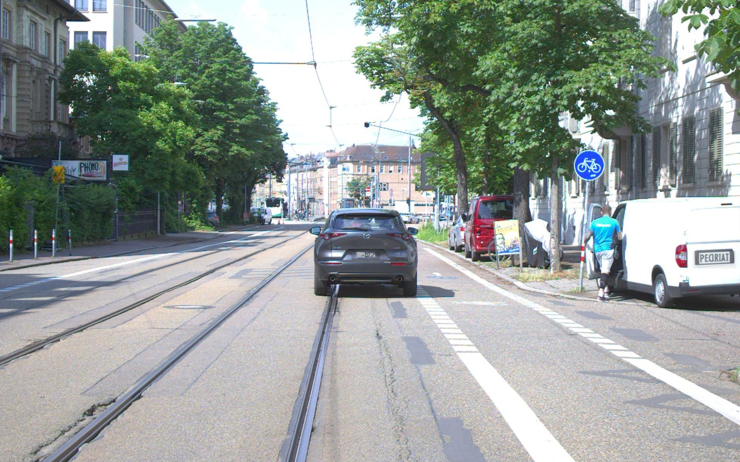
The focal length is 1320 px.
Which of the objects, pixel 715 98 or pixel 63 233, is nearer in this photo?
pixel 715 98

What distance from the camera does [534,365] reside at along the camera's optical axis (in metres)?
13.0

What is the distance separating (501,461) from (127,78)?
211 ft

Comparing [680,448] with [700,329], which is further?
[700,329]

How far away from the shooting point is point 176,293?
23053mm

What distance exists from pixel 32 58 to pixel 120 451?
6244 cm

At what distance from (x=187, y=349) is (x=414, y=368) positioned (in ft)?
9.20

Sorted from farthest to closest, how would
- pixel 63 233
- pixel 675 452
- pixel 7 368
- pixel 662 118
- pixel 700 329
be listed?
pixel 63 233 → pixel 662 118 → pixel 700 329 → pixel 7 368 → pixel 675 452

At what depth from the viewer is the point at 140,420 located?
9489 millimetres

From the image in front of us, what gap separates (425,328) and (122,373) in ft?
18.4

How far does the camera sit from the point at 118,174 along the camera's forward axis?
63.3 metres

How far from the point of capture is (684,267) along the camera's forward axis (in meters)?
22.3

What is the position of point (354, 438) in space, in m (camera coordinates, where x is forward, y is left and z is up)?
(8.78, 0.10, -1.37)

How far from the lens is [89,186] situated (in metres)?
55.0

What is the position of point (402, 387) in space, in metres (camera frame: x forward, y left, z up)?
(11.27, -0.27, -1.33)

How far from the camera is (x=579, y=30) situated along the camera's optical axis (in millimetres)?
29560

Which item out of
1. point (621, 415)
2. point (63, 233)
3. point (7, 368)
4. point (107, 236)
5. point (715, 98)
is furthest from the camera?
point (107, 236)

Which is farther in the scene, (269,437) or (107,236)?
(107,236)

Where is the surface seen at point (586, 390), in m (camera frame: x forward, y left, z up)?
(11.19, -1.83, -1.34)

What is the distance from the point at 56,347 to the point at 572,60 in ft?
59.2

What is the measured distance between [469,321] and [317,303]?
11.3 feet

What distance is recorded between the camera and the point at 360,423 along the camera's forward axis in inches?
369

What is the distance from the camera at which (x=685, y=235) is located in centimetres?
2223
